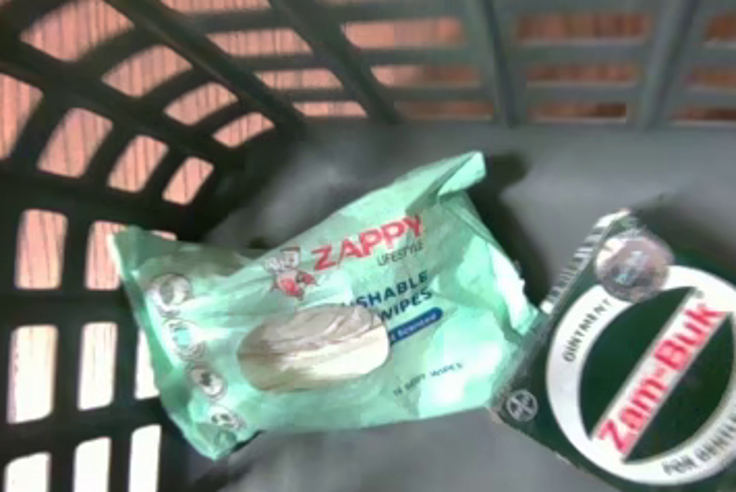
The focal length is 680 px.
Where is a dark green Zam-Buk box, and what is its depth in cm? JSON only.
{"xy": [676, 364], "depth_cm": 16.8}
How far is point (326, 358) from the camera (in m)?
0.190
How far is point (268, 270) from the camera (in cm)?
18.6
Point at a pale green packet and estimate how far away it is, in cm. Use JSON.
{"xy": [357, 329], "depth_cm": 18.6}
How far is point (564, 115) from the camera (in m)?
0.179
